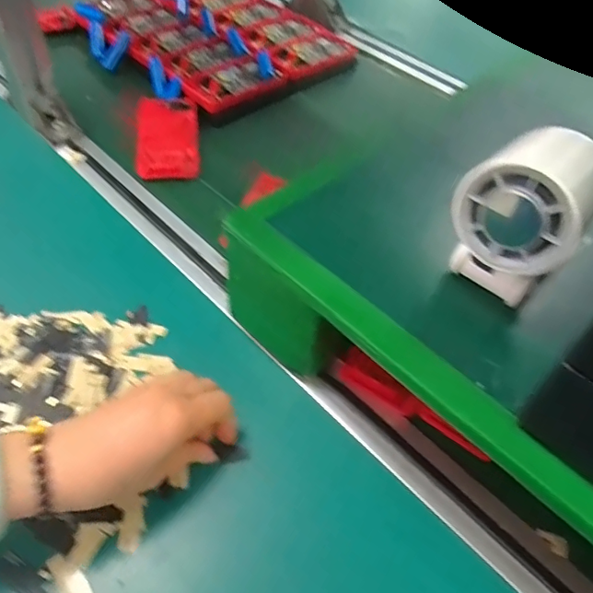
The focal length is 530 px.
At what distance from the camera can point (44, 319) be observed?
0.41 meters

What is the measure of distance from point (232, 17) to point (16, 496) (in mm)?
671

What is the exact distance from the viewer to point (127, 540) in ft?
1.06

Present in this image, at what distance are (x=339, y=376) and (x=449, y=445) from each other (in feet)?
0.31

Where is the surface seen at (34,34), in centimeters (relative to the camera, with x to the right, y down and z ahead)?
(-25.2, -25.2, 50.4)

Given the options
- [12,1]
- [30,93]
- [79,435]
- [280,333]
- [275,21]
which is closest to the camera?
[79,435]

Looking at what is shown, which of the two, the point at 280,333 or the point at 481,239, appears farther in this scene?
the point at 280,333

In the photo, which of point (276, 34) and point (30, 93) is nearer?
point (30, 93)

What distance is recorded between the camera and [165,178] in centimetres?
53.2

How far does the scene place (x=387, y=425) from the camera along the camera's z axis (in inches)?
15.57

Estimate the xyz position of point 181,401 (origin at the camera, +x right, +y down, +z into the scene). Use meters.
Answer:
(-0.070, 0.064, 0.317)

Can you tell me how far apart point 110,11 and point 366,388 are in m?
0.63

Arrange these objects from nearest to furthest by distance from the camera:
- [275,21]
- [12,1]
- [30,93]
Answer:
[12,1] → [30,93] → [275,21]

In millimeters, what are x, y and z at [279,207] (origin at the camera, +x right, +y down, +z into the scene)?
(-12, -61, 365)

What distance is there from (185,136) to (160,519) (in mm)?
386

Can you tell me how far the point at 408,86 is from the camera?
2.327 feet

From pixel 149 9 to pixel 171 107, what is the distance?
0.799 feet

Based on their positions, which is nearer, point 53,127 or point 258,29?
point 53,127

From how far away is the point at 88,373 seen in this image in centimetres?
38.4

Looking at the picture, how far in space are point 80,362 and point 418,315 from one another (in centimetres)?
24.8

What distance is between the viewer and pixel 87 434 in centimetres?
28.8

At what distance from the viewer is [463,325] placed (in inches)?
13.11

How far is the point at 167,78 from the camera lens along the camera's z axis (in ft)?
2.01
